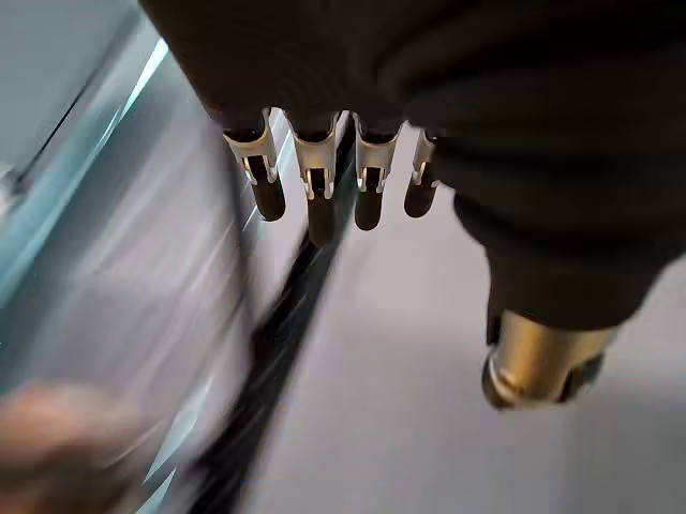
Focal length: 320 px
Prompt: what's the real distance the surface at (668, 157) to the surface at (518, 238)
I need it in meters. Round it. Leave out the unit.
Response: 0.03

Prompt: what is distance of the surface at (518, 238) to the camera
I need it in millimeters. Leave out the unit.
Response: 90

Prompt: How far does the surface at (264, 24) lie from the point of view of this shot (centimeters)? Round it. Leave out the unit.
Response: 7

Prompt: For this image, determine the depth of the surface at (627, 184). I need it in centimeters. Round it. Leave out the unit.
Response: 7

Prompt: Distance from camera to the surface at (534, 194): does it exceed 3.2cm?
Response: Yes.

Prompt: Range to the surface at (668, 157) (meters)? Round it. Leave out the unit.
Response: 0.07

